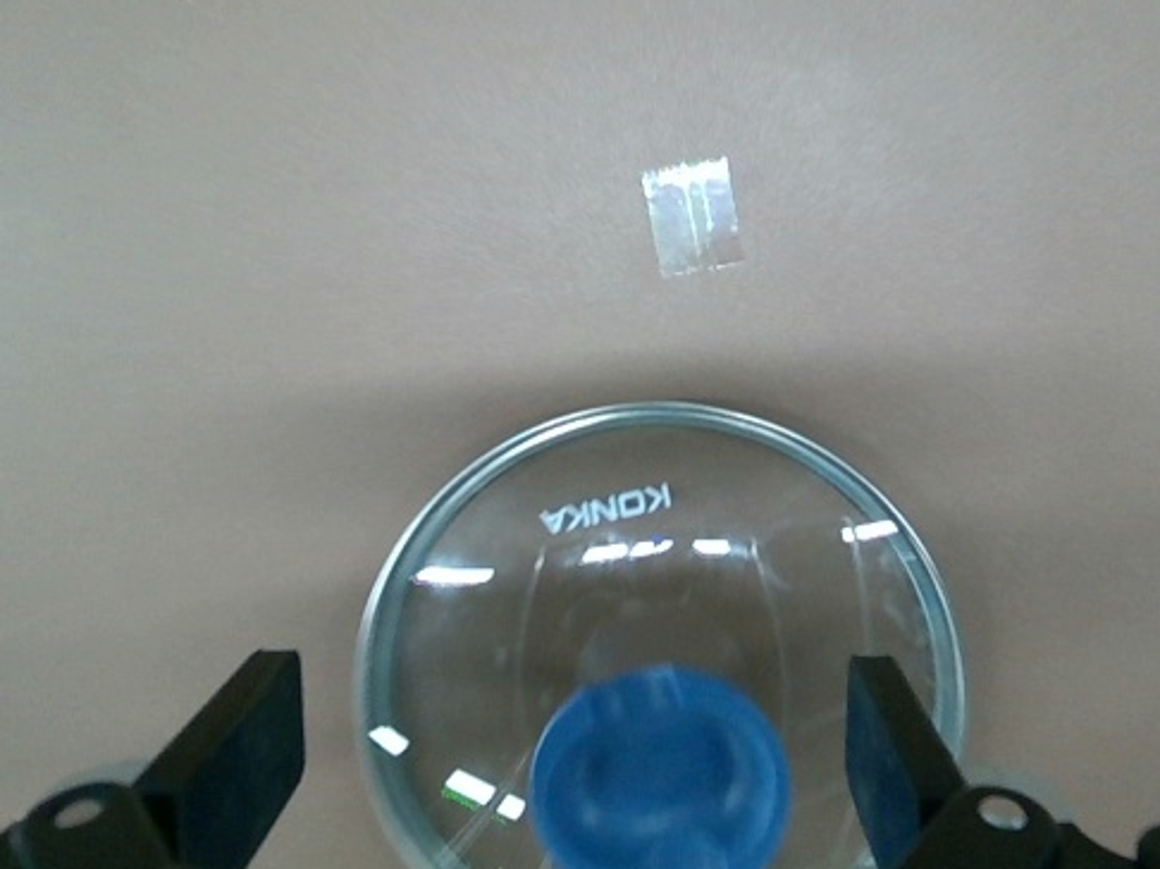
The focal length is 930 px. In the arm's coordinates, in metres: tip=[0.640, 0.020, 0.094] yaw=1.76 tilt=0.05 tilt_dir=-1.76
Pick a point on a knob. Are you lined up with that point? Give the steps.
Knob: at (659, 774)
Where the gripper would land: (618, 513)
Offset right in the image ≈ 0.012 m
Offset up in the image ≈ -0.061 m
Image right, in the arm's axes = (cos(yaw), sin(yaw)) = (cos(1.76), sin(1.76)) = (-0.188, 0.982)
Image up, in the arm's axes = (-sin(yaw), cos(yaw)) = (-0.982, -0.188)
Move = offset right · image right + offset up · image up = 0.012 · (-0.188, 0.982) + (-0.061) · (-0.982, -0.188) = (0.058, 0.023) m
Goal = tip + move = (0.640, 0.020) + (0.058, 0.023) = (0.698, 0.043) m
Length of the move = √(0.058² + 0.023²) = 0.062 m
Lined up (within 0.02 m)? 0.062 ≥ 0.02, so no
